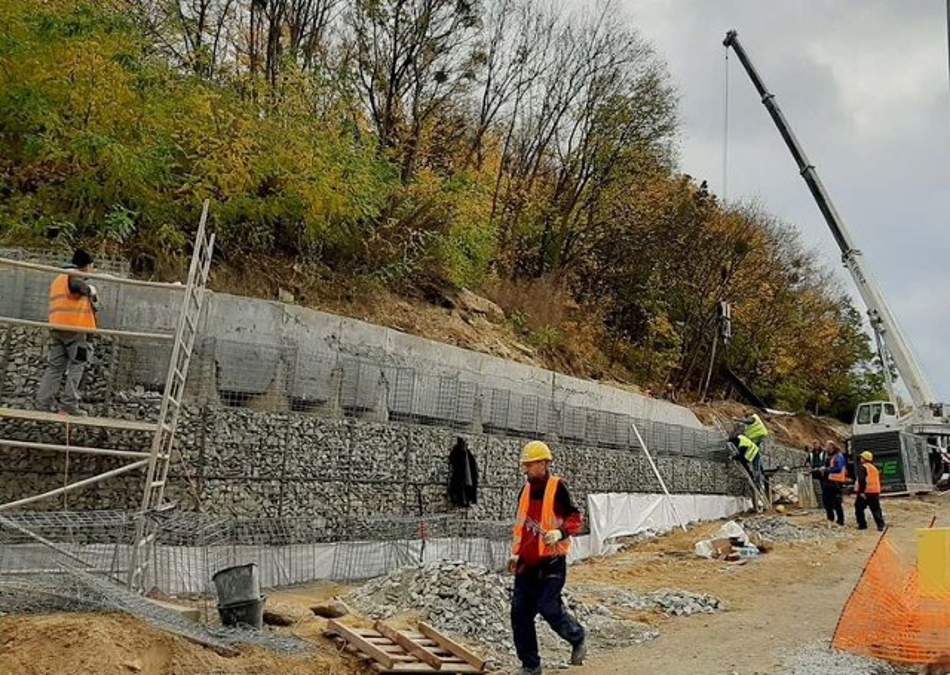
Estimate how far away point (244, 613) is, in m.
6.98
